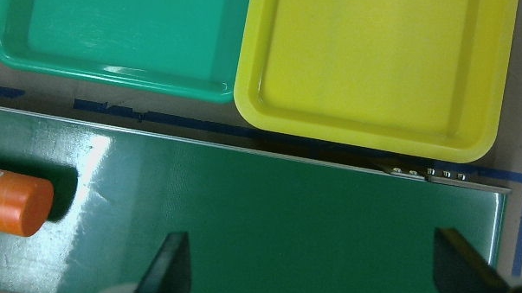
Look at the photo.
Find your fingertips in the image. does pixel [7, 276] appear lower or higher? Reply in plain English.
In the image, pixel [7, 276] appears lower than the fingertips.

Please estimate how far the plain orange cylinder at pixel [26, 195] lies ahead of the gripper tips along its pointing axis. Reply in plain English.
Measured along the approach axis, the fingertips are short of the plain orange cylinder at pixel [26, 195] by 14.9 cm.

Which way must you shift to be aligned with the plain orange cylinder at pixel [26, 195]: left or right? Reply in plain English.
To bring the tool in line with the plain orange cylinder at pixel [26, 195], nudge it left.

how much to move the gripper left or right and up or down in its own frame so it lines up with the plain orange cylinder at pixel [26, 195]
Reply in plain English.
To center the plain orange cylinder at pixel [26, 195] on the tool axis, the gripper moves 21.0 cm to the left and 3.9 cm down.

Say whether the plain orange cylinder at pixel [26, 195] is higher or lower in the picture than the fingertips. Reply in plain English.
The plain orange cylinder at pixel [26, 195] is higher in the picture.

